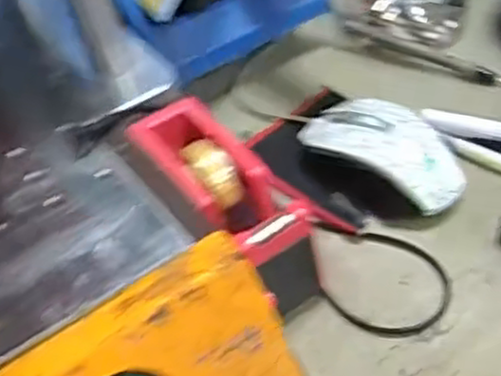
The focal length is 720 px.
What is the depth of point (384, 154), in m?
0.457
